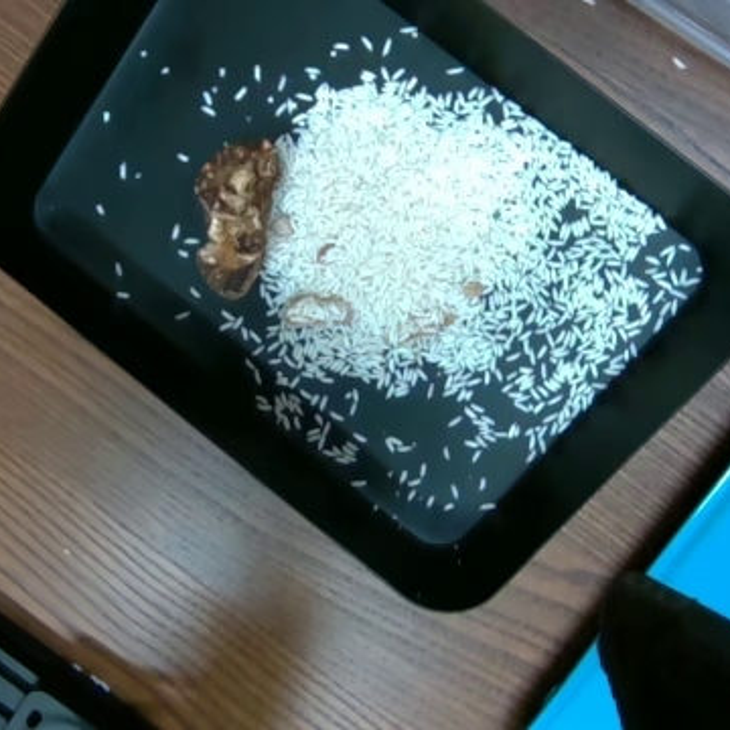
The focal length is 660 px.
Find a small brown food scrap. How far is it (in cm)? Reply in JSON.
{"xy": [240, 173], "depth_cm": 25.4}
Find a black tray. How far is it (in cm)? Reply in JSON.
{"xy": [447, 556], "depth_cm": 28.9}
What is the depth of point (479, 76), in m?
0.257
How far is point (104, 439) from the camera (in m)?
0.315
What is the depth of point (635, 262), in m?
0.259
